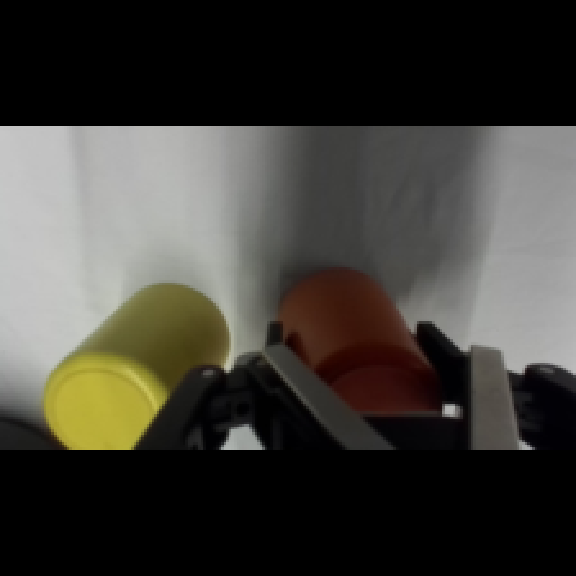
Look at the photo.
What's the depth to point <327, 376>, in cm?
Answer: approx. 11.3 centimeters
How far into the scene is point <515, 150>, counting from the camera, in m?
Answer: approx. 0.173 meters
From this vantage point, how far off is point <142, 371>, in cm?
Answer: approx. 13.2 centimeters
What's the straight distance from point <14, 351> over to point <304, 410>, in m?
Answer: approx. 0.234 meters
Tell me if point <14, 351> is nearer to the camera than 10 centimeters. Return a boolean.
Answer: false
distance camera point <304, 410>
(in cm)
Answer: approx. 8.4 centimeters
